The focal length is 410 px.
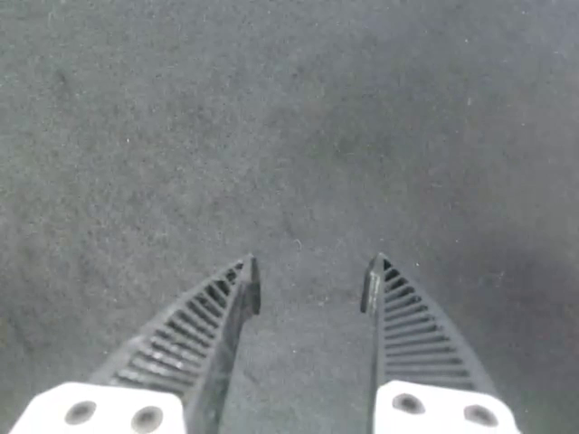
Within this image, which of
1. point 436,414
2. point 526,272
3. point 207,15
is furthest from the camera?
point 207,15

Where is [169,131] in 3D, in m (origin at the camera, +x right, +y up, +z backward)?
(-0.060, 0.041, -0.215)

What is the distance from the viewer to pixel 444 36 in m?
0.195

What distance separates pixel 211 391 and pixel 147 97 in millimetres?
172

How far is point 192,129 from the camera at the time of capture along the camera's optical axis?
0.213 m

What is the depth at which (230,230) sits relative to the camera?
8.11 inches

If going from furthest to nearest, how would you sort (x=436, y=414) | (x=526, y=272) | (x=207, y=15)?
(x=207, y=15) → (x=526, y=272) → (x=436, y=414)

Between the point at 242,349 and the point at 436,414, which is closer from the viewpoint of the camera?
the point at 436,414

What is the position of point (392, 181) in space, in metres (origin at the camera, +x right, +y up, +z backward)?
(0.051, 0.014, -0.194)

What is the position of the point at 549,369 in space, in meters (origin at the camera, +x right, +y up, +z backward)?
(0.115, -0.069, -0.178)

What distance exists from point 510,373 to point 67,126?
0.251 metres

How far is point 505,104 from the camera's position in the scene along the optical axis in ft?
0.617

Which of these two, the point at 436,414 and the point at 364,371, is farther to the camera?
the point at 364,371

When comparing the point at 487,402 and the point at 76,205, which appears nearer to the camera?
the point at 487,402

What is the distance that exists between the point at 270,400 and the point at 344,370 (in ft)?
0.126

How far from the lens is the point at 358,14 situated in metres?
0.202

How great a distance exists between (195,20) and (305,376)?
7.42 inches

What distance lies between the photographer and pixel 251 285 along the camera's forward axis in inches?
4.88

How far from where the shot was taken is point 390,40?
0.199 meters

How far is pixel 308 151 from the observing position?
202 mm

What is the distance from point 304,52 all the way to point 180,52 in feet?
0.215

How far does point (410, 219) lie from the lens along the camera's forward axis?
0.630 feet

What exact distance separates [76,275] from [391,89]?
0.187 m
